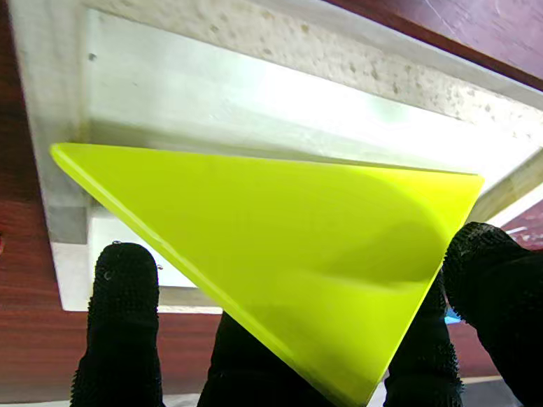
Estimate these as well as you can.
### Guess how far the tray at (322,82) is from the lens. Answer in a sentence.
The depth is 9.5 centimeters.

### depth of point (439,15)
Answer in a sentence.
I'd say 8.5 centimeters.

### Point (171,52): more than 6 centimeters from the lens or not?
Yep.

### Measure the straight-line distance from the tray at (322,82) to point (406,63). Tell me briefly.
Around 2.1 centimeters, point to point.

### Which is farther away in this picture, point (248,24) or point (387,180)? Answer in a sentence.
It's point (387,180).

